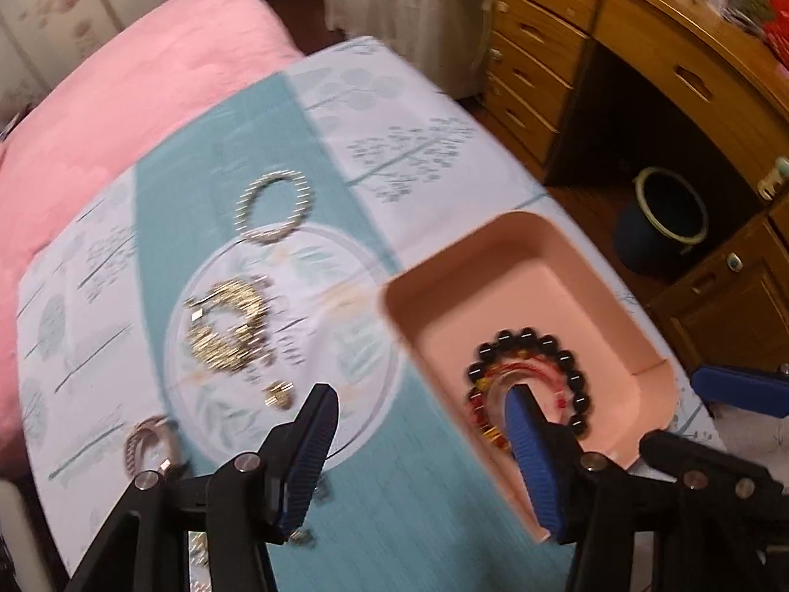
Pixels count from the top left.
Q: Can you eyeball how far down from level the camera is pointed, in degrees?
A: 68
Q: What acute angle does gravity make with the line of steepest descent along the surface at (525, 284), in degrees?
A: 88
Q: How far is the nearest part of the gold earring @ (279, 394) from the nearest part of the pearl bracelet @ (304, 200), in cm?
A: 11.9
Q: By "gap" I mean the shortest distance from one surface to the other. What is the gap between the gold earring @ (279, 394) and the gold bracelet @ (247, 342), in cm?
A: 1.9
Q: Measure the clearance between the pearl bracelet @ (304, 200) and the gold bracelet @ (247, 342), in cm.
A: 3.8
